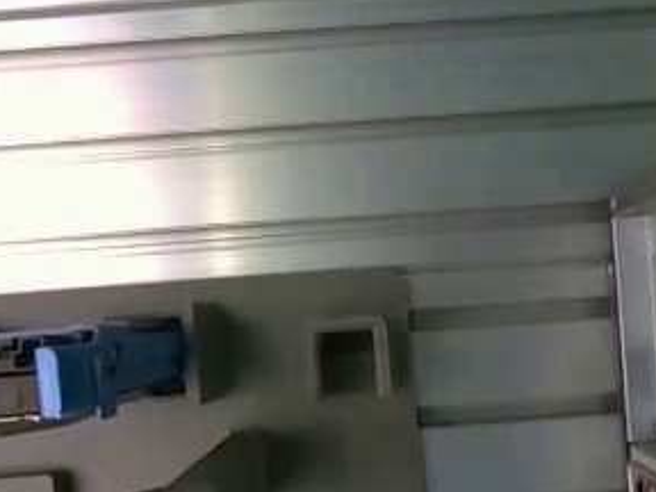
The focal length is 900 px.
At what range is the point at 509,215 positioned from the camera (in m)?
0.368

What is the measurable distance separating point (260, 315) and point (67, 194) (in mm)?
94

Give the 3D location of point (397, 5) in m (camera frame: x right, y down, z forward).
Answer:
(0.029, -0.099, 0.376)

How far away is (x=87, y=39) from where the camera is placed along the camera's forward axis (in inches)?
15.06

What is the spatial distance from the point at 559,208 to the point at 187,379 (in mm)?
163

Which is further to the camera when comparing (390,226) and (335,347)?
(390,226)

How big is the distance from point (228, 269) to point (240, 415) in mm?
59

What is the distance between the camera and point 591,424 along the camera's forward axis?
0.360 m

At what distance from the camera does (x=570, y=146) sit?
1.208ft

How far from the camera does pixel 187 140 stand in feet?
1.238

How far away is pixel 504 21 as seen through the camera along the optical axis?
0.373m

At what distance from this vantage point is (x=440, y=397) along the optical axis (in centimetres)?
36.4

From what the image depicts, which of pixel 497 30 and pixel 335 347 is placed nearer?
pixel 335 347

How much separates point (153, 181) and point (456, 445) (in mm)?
165

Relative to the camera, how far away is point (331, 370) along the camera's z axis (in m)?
0.349

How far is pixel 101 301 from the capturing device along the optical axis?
37.2cm

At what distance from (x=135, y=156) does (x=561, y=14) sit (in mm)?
185

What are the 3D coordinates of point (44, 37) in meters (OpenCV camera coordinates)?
(-0.116, -0.086, 0.384)

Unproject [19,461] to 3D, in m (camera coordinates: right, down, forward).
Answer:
(-0.123, 0.086, 0.365)

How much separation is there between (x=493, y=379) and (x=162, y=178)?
0.158 meters
